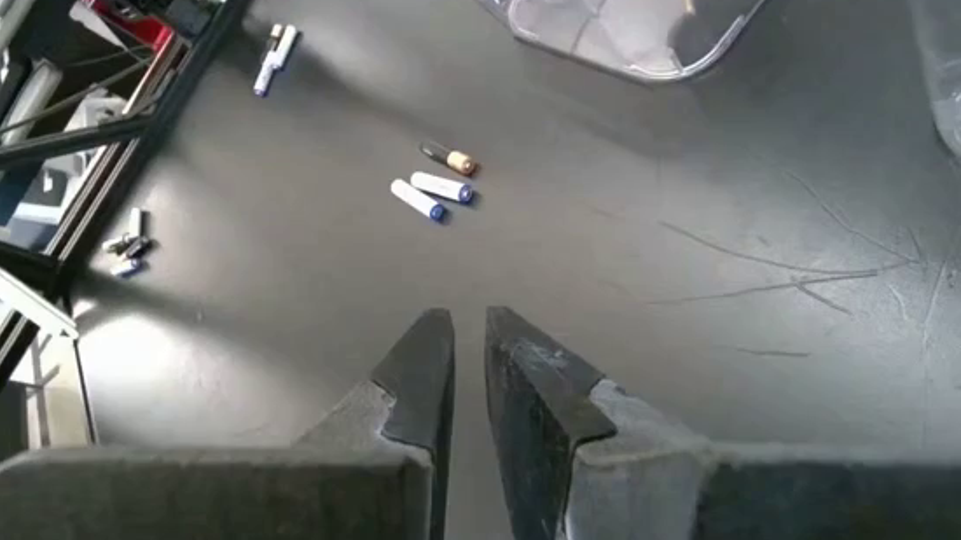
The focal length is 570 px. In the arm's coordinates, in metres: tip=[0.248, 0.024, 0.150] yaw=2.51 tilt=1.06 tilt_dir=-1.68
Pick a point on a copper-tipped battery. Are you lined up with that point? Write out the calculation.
Copper-tipped battery: pixel (455, 159)
Going straight down, the gripper lands at: (709, 439)
Offset right in the picture ≈ -0.099 m
Offset up in the picture ≈ 0.169 m
Picture right, in the arm's axes = (cos(yaw), sin(yaw)) = (cos(2.51), sin(2.51)) = (-0.807, 0.590)
Picture up, in the arm's axes = (-sin(yaw), cos(yaw)) = (-0.590, -0.807)
Move = offset right × picture right + offset up × picture up = -0.099 × (-0.807, 0.590) + 0.169 × (-0.590, -0.807) = (-0.020, -0.195) m
Target = tip + move = (0.248, 0.024) + (-0.020, -0.195) = (0.228, -0.171) m
Length of the move = √((-0.020)² + (-0.195)²) = 0.196 m
Lined up (within 0.02 m)? 0.196 ≥ 0.02, so no
